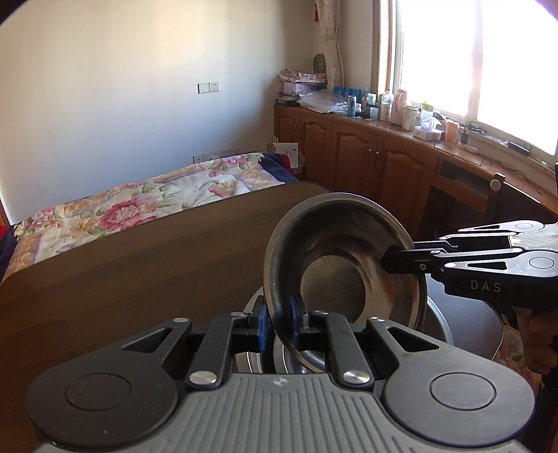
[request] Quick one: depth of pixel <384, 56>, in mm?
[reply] Pixel <384, 56> sits about 1327 mm away.
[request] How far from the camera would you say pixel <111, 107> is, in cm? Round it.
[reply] It's about 130 cm away.
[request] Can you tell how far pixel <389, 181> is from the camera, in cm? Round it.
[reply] About 127 cm.
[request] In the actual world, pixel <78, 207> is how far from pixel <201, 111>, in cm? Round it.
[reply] roughly 115 cm
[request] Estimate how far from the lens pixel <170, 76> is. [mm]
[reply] Estimated at 1413 mm.
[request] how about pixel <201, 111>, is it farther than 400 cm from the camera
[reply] Nope.
